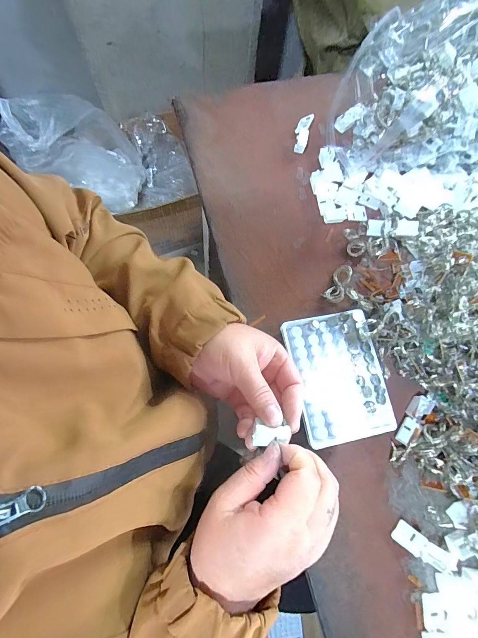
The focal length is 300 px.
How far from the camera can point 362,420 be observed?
12.29 inches

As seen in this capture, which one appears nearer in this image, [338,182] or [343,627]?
[343,627]

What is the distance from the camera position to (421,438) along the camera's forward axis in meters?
0.313

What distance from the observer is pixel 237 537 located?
18.7 cm

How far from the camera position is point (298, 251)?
1.238 ft

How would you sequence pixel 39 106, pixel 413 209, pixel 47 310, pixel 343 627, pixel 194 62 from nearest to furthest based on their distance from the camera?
pixel 47 310
pixel 343 627
pixel 413 209
pixel 39 106
pixel 194 62

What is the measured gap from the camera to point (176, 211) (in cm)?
88.4

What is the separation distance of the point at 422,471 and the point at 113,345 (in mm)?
326

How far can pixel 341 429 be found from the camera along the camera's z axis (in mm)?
307

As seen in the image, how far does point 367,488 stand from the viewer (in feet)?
1.014

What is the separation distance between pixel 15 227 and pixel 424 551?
0.426 metres

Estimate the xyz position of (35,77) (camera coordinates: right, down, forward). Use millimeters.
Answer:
(-659, -782, 977)

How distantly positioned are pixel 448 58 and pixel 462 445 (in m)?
0.433

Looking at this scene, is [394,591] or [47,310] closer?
[47,310]

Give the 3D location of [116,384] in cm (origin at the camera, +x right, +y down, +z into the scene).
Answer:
(-8.8, 4.7, 21.6)

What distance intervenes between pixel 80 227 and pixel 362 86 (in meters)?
0.396

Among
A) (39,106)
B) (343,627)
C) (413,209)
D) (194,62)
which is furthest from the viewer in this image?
(194,62)

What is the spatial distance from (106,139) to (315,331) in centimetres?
83.1

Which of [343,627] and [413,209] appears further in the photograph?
[413,209]

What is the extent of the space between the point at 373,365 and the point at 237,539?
0.714ft

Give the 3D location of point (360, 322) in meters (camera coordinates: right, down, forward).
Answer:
(0.134, 0.004, 0.334)

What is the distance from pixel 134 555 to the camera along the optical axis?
0.214m

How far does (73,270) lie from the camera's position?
21.4cm
